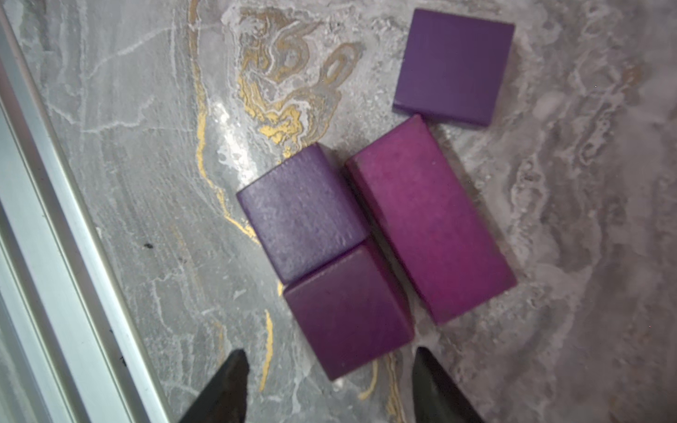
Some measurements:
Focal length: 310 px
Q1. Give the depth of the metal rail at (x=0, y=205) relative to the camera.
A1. 14 centimetres or so.

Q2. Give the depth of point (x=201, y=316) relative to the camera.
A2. 13 centimetres or so.

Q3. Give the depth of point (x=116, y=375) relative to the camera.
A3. 14 centimetres or so.

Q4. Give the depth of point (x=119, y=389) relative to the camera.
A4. 14 centimetres or so.

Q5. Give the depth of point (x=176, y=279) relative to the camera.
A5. 13 centimetres or so.

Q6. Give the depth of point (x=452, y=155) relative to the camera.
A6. 11 centimetres or so.

